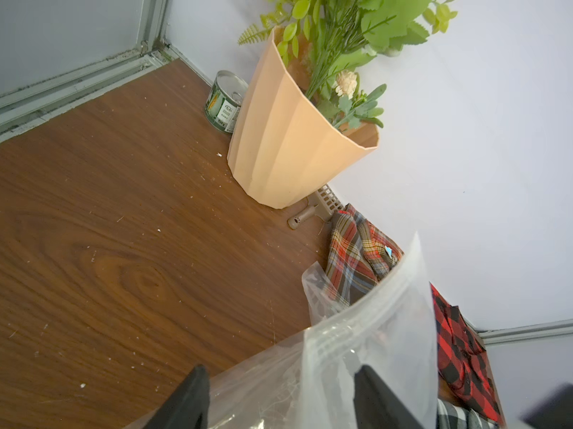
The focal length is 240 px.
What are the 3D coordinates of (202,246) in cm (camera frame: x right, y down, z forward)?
(-11.1, 4.1, 31.3)

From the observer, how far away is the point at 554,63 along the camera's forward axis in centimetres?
35.4

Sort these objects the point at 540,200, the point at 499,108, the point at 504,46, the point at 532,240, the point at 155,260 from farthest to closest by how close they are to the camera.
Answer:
the point at 532,240, the point at 540,200, the point at 499,108, the point at 504,46, the point at 155,260

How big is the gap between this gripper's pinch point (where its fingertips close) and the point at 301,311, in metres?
0.286

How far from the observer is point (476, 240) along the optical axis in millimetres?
559

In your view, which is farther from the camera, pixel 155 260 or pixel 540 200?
pixel 540 200

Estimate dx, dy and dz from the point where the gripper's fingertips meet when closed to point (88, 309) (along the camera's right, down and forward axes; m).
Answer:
(-0.181, 0.027, 0.121)

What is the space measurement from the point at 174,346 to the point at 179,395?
0.206 meters

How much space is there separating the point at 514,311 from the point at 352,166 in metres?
0.607

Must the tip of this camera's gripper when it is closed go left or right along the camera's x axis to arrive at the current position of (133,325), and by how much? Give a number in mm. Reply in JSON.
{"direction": "left", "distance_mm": 149}

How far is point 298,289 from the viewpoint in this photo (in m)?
0.381

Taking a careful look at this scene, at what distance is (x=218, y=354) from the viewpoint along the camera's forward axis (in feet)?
0.868

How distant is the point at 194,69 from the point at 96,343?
471 millimetres

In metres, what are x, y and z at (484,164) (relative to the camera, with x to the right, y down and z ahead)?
(0.363, -0.084, 0.459)

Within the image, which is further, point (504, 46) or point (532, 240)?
point (532, 240)

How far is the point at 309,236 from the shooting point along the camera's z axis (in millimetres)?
457

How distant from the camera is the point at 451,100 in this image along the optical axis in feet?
1.353

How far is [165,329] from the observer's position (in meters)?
0.245

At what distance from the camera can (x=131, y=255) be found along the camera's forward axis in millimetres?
257

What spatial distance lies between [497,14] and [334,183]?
335 millimetres

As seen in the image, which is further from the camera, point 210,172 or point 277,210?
point 277,210

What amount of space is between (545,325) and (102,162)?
1052 millimetres

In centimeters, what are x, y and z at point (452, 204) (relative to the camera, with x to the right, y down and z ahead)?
(35.2, -1.8, 52.3)

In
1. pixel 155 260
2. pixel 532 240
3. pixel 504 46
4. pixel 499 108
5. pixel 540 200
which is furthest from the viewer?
pixel 532 240

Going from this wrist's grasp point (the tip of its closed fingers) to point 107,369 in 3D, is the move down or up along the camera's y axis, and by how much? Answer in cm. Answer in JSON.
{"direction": "down", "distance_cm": 7.4}

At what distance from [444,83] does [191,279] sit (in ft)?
1.537

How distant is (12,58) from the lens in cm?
27.1
